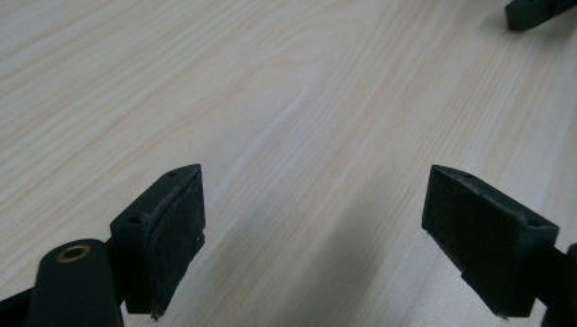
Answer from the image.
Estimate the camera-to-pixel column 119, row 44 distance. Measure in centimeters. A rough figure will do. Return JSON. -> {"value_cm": 17}
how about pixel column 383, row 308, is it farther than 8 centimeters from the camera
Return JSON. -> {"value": true}
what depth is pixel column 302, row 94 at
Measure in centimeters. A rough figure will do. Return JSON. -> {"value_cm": 16}
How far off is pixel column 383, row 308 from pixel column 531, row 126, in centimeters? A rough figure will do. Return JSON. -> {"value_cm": 13}
